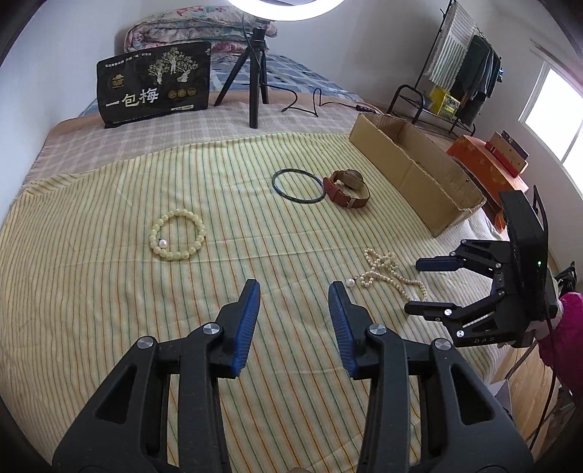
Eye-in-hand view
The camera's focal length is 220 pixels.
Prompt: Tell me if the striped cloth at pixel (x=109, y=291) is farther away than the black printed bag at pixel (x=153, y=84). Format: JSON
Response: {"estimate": false}

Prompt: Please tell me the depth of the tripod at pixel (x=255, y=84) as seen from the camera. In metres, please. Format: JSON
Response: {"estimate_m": 0.341}

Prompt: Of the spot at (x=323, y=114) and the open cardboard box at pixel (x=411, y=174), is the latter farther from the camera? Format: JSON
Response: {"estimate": false}

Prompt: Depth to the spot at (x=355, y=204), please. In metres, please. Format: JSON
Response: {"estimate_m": 0.273}

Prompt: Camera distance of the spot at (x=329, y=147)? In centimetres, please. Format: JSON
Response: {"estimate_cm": 36.6}

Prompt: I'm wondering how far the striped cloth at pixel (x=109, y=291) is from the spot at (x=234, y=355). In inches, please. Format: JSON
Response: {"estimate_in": 6.4}

